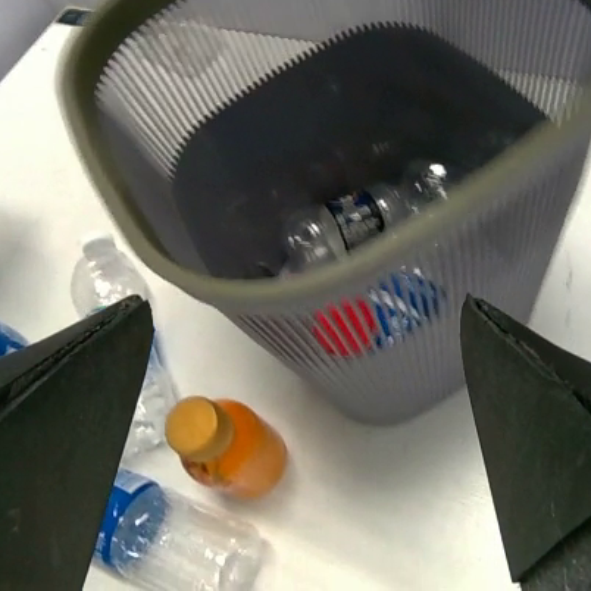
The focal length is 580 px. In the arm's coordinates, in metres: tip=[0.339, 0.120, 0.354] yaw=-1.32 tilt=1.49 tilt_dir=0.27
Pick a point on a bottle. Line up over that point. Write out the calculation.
Bottle: at (230, 450)
Going straight down, the gripper lands at: (429, 521)
Error right in the picture: about -0.125 m
Error up in the picture: about 0.035 m
Picture right, in the arm's axes = (cos(yaw), sin(yaw)) = (cos(-1.32), sin(-1.32)) = (0.248, -0.969)
Picture up, in the arm's axes = (-sin(yaw), cos(yaw)) = (0.969, 0.248)
Move = error right * picture right + error up * picture up = -0.125 * (0.248, -0.969) + 0.035 * (0.969, 0.248) = (0.003, 0.130) m
New position = tip + move = (0.339, 0.120) + (0.003, 0.130) = (0.342, 0.250) m
Distance to move = sqrt(0.003^2 + 0.130^2) = 0.130 m
Lined up to begin with (within 0.02 m)? 0.130 >= 0.02, so no
